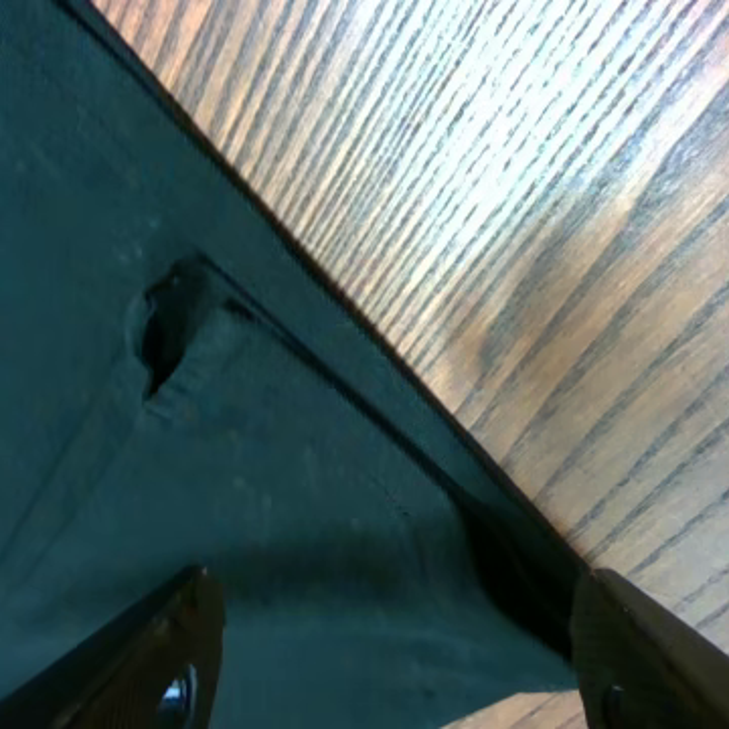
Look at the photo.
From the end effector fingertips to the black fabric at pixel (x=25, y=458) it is 18.8 centimeters.
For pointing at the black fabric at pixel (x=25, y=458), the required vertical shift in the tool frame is down.
